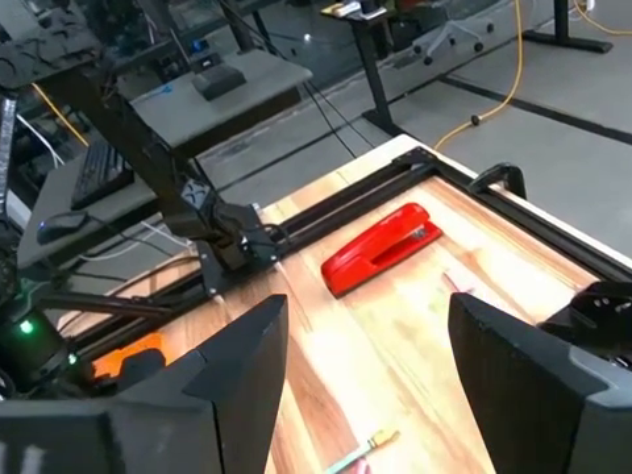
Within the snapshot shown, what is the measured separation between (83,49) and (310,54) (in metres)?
3.30

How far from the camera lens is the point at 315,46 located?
3472mm

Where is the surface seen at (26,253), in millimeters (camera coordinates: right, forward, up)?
(-615, 926, -35)

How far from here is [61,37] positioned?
436mm

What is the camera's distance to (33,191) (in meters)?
3.18

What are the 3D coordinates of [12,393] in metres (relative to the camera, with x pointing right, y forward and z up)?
(-0.254, 0.365, -0.131)

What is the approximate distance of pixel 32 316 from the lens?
37.4 cm

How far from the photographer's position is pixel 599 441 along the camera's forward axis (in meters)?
0.05

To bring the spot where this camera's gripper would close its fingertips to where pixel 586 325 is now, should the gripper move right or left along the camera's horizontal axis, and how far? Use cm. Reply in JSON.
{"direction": "right", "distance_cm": 24.3}

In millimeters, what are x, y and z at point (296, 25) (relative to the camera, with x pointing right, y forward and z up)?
(-149, 3377, 1679)

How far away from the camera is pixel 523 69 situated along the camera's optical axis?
2762 millimetres

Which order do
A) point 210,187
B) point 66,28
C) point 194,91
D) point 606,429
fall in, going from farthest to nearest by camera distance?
point 194,91 > point 210,187 > point 66,28 > point 606,429

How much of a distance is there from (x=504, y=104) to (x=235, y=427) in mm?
2816

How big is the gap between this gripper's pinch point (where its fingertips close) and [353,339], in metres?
0.43

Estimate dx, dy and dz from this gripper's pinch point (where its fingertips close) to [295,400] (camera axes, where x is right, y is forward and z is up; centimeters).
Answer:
(-3.8, 37.6, -16.8)

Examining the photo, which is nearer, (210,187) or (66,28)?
(66,28)

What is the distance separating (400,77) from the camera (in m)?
3.41

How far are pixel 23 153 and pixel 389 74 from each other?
283.0cm

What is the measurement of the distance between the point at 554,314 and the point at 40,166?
360.7 centimetres

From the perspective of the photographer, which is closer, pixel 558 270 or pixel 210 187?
pixel 558 270

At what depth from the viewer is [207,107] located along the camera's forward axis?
1.03 metres

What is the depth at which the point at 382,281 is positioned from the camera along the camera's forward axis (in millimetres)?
577

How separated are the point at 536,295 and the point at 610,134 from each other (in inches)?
77.11

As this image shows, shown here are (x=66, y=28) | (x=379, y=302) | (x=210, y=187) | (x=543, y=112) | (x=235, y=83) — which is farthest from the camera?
(x=543, y=112)

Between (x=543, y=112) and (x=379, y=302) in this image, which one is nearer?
(x=379, y=302)

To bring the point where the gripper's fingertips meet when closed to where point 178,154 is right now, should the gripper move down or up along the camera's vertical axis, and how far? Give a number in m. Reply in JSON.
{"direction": "up", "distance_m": 0.133}
